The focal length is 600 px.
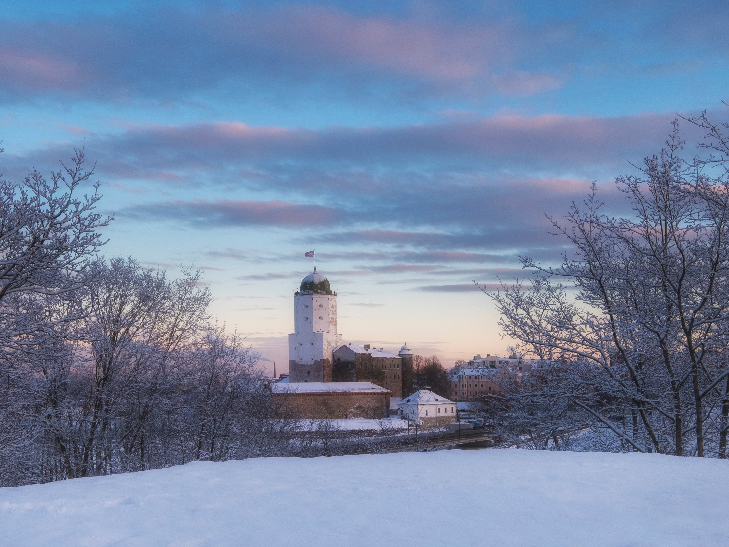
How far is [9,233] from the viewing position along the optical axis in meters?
8.18

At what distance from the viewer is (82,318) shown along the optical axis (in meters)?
9.39

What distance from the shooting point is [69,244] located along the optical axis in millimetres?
8857

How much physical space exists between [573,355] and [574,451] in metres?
4.34

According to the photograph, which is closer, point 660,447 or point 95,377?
point 660,447

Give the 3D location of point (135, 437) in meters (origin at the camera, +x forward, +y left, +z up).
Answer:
(21.00, 8.30, -5.93)

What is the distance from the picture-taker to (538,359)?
41.0ft

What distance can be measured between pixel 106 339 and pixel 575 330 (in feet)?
40.0

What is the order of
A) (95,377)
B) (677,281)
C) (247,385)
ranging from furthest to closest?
(247,385), (95,377), (677,281)

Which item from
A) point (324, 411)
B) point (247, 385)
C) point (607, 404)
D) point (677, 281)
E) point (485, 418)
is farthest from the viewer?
point (324, 411)

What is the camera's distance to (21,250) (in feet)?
27.7

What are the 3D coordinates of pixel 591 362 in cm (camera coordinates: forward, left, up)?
(1274, -465, -184)

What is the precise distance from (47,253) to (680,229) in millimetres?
9990

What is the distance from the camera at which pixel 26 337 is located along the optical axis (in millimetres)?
9124

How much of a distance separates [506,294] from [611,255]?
2031 mm

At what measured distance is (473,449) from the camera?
7522 millimetres

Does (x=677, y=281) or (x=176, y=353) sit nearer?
(x=677, y=281)

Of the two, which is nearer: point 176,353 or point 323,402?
point 176,353

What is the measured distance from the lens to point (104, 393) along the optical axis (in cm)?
1855

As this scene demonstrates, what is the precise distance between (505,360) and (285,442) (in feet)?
57.3

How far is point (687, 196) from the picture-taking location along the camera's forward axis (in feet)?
33.5

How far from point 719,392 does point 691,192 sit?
397 cm

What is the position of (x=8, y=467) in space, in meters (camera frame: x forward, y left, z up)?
(15.65, 9.79, -5.35)
